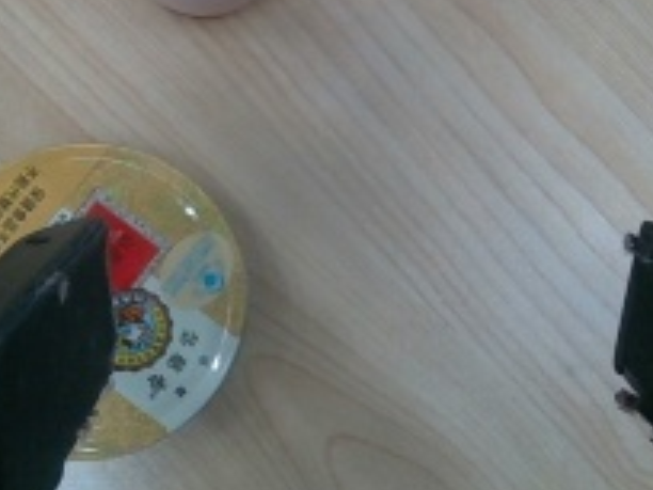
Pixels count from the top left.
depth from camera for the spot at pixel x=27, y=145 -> around 17.4 centimeters
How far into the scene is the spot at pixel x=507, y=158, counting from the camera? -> around 19.9 centimeters
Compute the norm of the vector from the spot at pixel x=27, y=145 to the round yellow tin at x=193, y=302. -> around 6.3 centimeters
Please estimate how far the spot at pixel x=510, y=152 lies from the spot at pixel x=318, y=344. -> around 7.7 centimeters
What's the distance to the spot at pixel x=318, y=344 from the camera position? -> around 18.3 centimeters
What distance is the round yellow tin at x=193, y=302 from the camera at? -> around 15.5 centimeters
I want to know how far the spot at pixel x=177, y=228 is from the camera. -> around 15.6 centimeters
